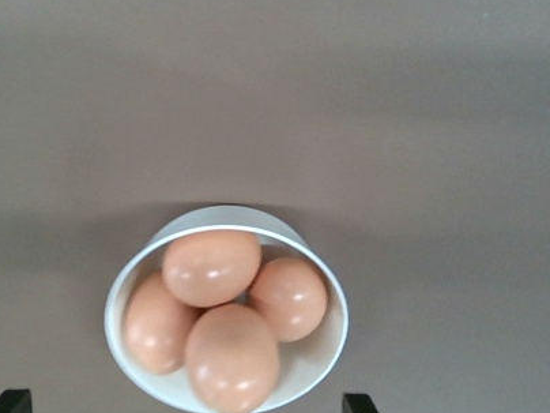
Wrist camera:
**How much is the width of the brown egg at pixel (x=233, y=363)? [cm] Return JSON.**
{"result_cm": 4.8}

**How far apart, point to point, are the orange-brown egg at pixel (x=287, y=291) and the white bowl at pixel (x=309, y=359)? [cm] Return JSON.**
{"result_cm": 4.7}

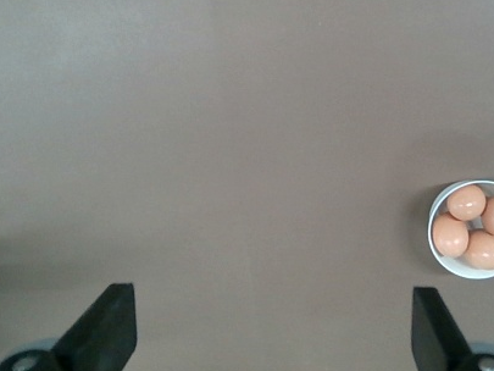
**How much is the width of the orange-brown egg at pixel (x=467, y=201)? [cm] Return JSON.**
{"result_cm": 4.6}

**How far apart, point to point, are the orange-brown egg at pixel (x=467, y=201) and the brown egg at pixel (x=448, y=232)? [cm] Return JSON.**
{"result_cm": 4.1}

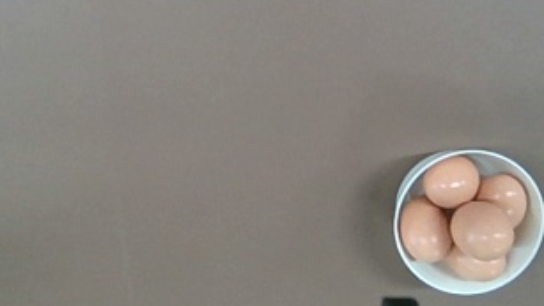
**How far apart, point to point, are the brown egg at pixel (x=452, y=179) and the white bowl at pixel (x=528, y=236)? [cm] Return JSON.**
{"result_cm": 8.3}

